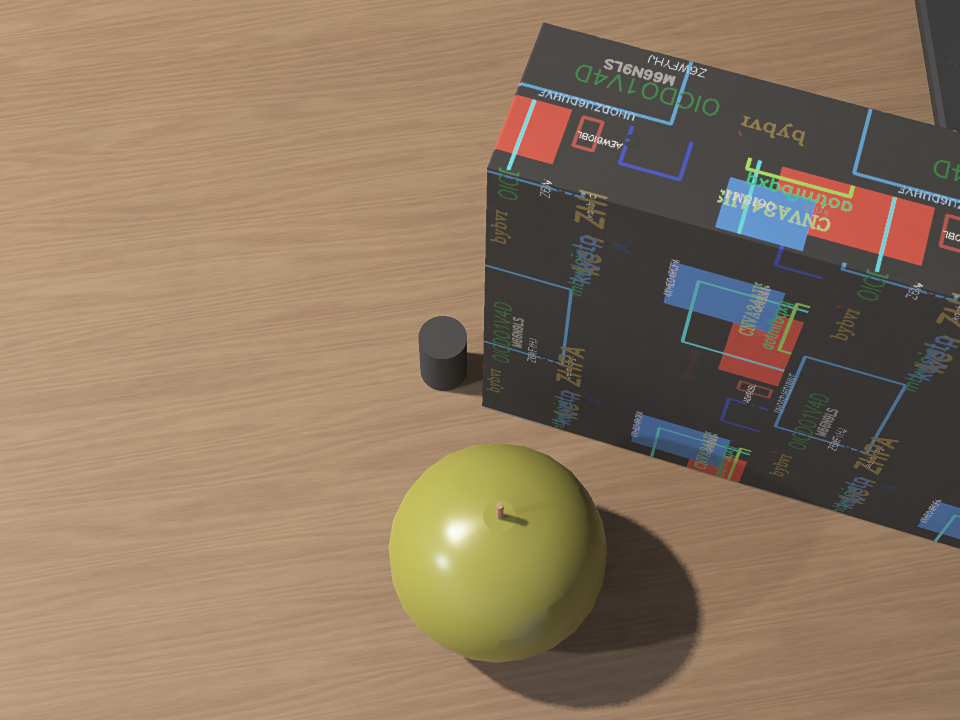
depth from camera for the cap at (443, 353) around 60.7 cm
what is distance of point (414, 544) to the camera around 53.9 cm
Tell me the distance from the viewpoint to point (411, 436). around 62.3 cm
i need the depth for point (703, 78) around 48.9 cm
